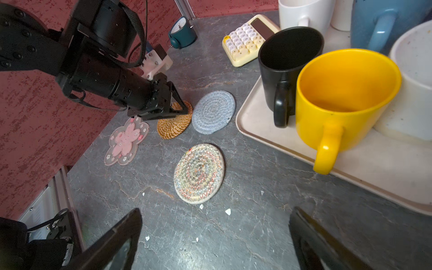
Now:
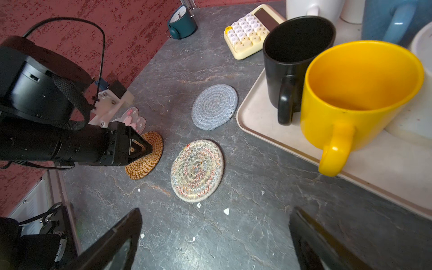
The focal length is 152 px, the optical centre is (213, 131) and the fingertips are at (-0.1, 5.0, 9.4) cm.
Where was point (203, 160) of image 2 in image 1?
[205, 163]
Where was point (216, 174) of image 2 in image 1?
[217, 176]
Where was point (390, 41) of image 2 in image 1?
[372, 49]
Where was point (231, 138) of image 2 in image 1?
[231, 142]
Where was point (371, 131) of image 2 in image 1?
[360, 131]
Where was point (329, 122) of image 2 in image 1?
[320, 124]
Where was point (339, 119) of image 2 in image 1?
[329, 120]
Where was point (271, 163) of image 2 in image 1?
[269, 164]
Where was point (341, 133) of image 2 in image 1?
[331, 133]
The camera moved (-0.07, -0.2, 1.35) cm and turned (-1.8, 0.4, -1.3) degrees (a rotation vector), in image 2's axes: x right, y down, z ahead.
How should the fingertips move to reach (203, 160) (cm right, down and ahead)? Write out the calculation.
In image 1: (205, 163)
Lens distortion: small
Without the rotation = (205, 163) rotated by (1.8, -0.4, 1.3) degrees = (203, 158)
Shift in y = 158 - 160 = -2 px, too small to triangulate
Depth by eye ~ 27.6 cm
Right of the camera ~ -1.7 cm
Down from the camera ~ 4.9 cm
From the fingertips = (right, down, depth) - fingertips = (-1.7, 4.9, 27.6) - (-0.1, 5.0, 9.4) = (-1.6, -0.1, 18.2) cm
Would closing now pinch that exact spot? no
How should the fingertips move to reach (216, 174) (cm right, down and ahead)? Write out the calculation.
In image 1: (217, 176)
Lens distortion: small
Without the rotation = (217, 176) rotated by (1.8, -0.4, 1.3) degrees = (215, 171)
Shift in y = 171 - 174 = -3 px, too small to triangulate
Depth by eye ~ 25.2 cm
Right of the camera ~ 0.6 cm
Down from the camera ~ 6.7 cm
From the fingertips = (right, down, depth) - fingertips = (0.6, 6.7, 25.2) - (-0.1, 5.0, 9.4) = (0.7, 1.7, 15.8) cm
Would closing now pinch that exact spot? no
